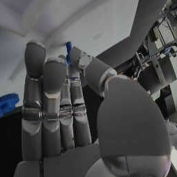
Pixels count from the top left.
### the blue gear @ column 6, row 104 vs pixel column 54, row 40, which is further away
The farther one is the blue gear @ column 6, row 104.

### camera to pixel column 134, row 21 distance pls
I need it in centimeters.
About 17.3cm from the camera.

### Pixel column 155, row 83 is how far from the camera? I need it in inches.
Maybe 42.5in.

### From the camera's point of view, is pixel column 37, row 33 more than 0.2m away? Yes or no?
No

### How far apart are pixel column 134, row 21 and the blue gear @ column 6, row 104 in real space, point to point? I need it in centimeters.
About 32.4cm, straight-line.

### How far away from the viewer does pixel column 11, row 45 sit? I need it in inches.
3.2in, roughly.

